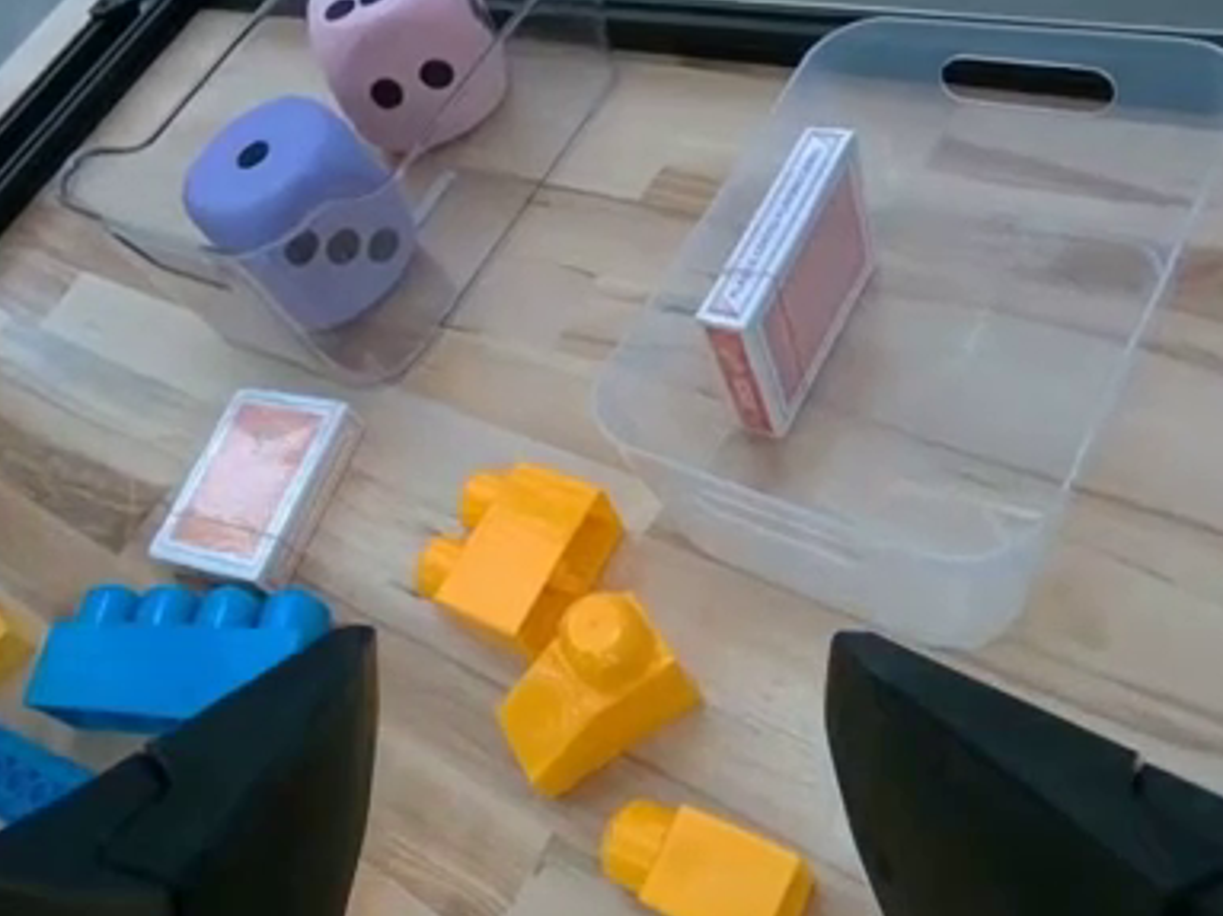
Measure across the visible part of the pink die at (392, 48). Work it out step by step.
Actual size ≈ 8.4 cm
Edge pixels: (326, 79), (480, 8)
Size in pixels = √((480 − 326)² + (79 − 8)²) = 170 px
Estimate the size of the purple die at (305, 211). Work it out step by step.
Actual size ≈ 10.5 cm
Edge pixels: (224, 130), (386, 292)
Size in pixels = √((386 − 224)² + (292 − 130)²) = 229 px
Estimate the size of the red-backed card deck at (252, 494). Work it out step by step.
Actual size ≈ 9.1 cm
Edge pixels: (212, 576), (302, 396)
Size in pixels = √((302 − 212)² + (576 − 396)²) = 201 px
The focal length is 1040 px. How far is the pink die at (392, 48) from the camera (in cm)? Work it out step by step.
Distance = focal length × actual size / size in pixels = 1040 × 8.4 / 170 = 51.4 cm
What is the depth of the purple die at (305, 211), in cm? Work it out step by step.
Distance = focal length × actual size / size in pixels = 1040 × 10.5 / 229 = 47.7 cm
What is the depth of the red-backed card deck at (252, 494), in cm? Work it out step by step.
Distance = focal length × actual size / size in pixels = 1040 × 9.1 / 201 = 47.1 cm
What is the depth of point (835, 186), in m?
0.365
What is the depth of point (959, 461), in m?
0.364
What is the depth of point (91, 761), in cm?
43.8
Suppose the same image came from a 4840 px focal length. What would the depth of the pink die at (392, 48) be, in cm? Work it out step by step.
Distance = focal length × actual size / size in pixels = 4840 × 8.4 / 170 = 239.2 cm
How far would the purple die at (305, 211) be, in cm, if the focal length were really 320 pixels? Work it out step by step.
Distance = focal length × actual size / size in pixels = 320 × 10.5 / 229 = 14.7 cm
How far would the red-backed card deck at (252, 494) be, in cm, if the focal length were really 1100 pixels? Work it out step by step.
Distance = focal length × actual size / size in pixels = 1100 × 9.1 / 201 = 49.8 cm
